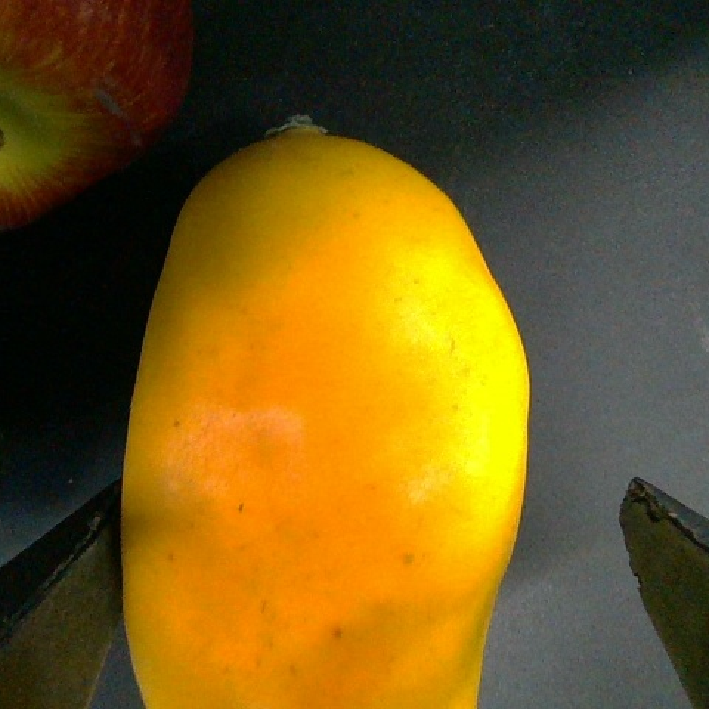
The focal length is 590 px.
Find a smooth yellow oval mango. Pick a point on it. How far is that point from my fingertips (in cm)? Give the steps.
Where the fingertips would meet: at (365, 493), depth ≈ 10.0 cm
Smooth yellow oval mango: at (321, 443), depth ≈ 7.4 cm
Forward = object depth - fingertip depth = 7.4 - 10.0 = -2.6 cm
Right of the fingertips ≈ -0.8 cm
Down from the fingertips ≈ -1.2 cm
Straight-line distance = √(forward² + right² + down²) = √((-2.6)² + (-0.8)² + (-1.2)²) = 3.0 cm
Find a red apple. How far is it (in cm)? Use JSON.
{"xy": [8, 104], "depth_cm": 8.1}
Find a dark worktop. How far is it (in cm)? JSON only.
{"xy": [675, 222], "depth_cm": 13.7}
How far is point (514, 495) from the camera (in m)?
0.081
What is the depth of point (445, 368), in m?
0.076
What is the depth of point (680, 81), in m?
0.135
